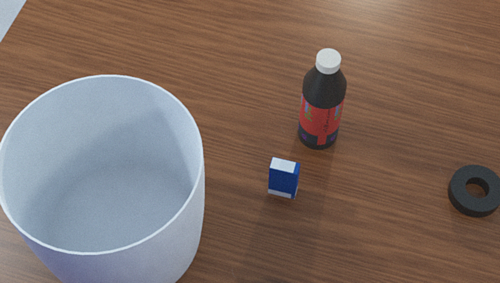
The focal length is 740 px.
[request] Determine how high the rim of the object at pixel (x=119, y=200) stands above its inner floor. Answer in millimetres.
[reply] approx. 189 millimeters
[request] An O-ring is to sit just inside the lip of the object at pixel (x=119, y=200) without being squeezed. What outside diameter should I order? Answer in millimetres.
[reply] approx. 222 millimeters
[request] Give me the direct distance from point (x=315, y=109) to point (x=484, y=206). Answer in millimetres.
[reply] approx. 257 millimeters
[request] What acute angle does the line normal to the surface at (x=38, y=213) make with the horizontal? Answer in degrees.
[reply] approx. 6 deg
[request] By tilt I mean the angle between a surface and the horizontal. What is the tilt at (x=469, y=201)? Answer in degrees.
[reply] approx. 0 deg
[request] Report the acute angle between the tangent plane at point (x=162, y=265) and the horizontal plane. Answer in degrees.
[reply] approx. 86 deg
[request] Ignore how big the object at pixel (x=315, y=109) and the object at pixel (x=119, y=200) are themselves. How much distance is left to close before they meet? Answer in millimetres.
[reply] approx. 163 millimeters
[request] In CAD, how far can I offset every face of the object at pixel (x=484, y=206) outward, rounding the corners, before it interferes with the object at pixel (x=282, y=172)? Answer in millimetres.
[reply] approx. 204 millimeters
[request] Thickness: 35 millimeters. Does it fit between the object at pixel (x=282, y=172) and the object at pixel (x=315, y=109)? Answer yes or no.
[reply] yes
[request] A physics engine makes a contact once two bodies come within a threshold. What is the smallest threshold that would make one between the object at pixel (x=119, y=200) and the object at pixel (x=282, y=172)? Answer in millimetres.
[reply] approx. 89 millimeters
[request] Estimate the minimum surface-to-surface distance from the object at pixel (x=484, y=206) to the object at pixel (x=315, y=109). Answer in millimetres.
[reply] approx. 166 millimeters
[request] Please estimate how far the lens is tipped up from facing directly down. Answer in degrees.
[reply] approx. 31 deg
